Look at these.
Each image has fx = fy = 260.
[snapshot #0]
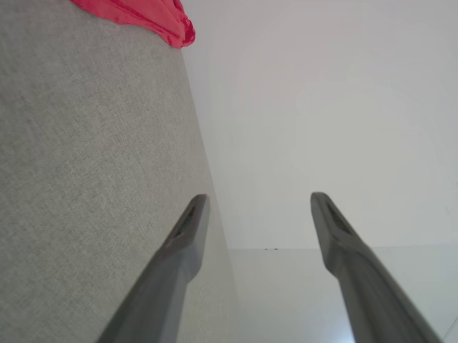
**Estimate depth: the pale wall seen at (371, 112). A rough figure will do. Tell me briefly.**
0.53 metres or so.

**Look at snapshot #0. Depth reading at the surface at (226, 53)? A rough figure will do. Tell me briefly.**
Close to 0.53 metres.

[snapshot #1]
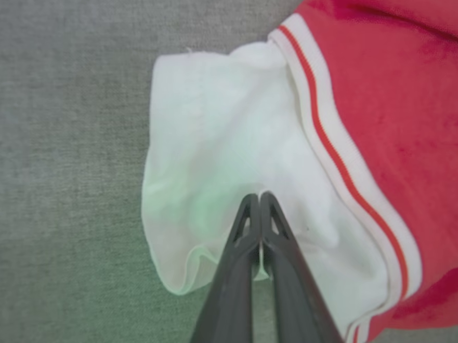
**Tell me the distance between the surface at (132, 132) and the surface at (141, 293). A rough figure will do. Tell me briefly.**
Looks like 0.08 metres.

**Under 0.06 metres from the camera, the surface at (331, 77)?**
no

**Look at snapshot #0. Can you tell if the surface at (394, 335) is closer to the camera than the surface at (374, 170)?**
yes

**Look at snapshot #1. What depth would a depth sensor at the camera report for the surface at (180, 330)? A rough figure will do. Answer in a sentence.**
Its depth is about 0.13 metres.

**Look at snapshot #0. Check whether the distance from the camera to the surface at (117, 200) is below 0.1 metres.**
no

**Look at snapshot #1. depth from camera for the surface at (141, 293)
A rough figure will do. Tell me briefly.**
About 0.13 metres.

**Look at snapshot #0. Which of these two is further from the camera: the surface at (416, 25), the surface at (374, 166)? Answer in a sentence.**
The surface at (374, 166) is the farther one.

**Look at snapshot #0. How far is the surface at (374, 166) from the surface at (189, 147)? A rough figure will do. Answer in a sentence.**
My estimate is 0.49 metres.

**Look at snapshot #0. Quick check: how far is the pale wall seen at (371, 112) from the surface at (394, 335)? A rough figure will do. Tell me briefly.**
Around 0.58 metres.

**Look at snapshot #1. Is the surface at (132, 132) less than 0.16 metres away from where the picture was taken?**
yes

